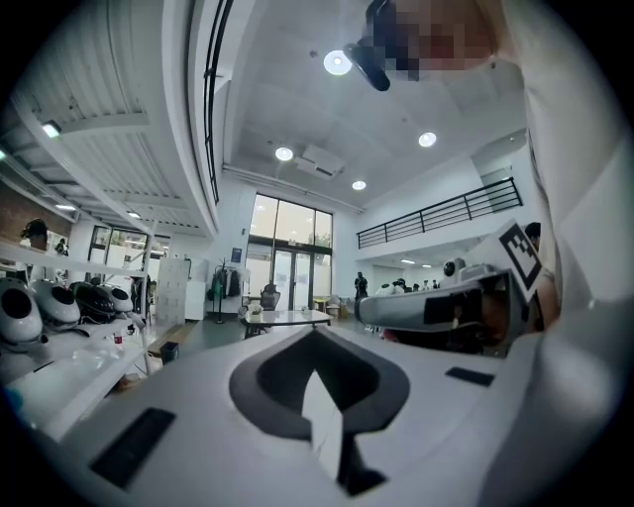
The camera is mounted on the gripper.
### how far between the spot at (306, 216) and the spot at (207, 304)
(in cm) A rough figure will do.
Looks like 448 cm.

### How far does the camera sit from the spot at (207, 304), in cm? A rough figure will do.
332 cm or so.

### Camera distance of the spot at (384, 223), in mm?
About 5263 mm.

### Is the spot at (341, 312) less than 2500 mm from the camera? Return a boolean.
false

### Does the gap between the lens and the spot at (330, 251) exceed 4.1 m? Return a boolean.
true

